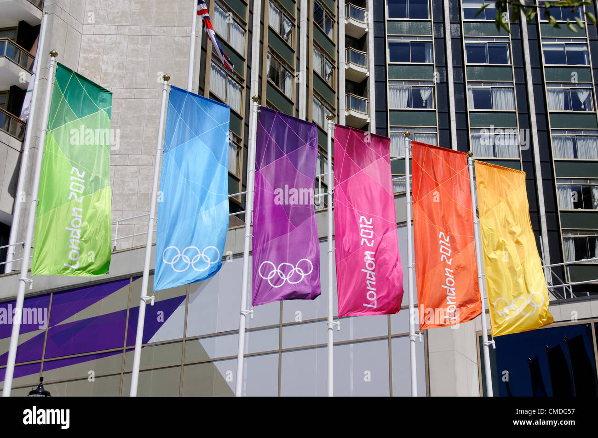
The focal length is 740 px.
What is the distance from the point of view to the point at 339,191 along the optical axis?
59.3ft

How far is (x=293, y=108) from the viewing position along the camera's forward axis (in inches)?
1512

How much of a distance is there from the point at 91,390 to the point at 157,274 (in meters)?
8.63

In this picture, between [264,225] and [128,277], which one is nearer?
[264,225]

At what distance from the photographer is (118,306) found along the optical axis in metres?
24.3

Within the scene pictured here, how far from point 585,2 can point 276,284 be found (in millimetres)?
10876

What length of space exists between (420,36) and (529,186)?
547 inches

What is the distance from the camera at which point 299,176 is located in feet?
59.0

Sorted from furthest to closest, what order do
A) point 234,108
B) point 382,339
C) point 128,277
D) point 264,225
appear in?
1. point 234,108
2. point 128,277
3. point 382,339
4. point 264,225

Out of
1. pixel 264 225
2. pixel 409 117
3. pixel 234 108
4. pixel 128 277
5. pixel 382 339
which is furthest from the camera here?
pixel 409 117

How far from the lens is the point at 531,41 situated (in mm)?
52375

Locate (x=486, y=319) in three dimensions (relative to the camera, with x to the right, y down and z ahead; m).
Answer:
(5.67, 3.03, 22.33)

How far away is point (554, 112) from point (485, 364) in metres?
35.2

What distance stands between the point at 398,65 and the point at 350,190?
3647 cm

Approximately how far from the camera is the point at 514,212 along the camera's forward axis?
62.6 ft

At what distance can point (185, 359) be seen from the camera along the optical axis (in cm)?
2247

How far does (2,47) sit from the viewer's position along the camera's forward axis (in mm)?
33094

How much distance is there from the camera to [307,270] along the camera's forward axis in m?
16.9

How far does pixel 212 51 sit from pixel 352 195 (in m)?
17.7

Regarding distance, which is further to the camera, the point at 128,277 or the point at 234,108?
the point at 234,108

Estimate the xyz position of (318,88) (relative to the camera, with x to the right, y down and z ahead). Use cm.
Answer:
(110, -735, 4175)

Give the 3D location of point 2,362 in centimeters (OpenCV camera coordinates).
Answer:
(-1036, 501, 2580)

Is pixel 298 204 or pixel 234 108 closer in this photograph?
pixel 298 204
